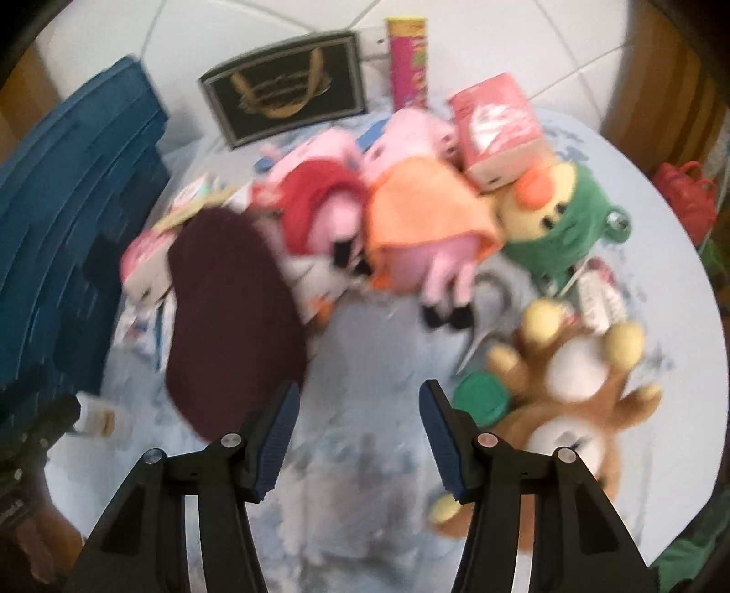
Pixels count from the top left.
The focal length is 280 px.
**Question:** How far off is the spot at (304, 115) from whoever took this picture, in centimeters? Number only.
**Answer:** 42.2

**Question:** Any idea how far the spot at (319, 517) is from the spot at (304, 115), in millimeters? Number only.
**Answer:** 589

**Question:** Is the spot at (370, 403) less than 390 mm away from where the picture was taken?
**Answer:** Yes.

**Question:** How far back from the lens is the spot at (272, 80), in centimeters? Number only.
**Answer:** 34.0

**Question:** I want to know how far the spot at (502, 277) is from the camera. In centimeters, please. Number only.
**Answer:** 25.7

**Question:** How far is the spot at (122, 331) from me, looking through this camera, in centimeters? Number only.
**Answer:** 28.2

